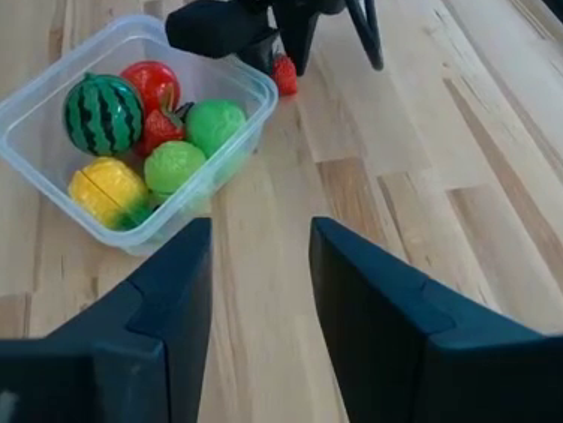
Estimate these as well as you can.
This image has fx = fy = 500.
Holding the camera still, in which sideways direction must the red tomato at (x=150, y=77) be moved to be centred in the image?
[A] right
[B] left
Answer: [A] right
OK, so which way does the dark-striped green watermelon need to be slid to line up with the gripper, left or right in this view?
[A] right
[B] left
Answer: [A] right
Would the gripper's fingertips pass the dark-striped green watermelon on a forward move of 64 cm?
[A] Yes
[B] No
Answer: [A] Yes
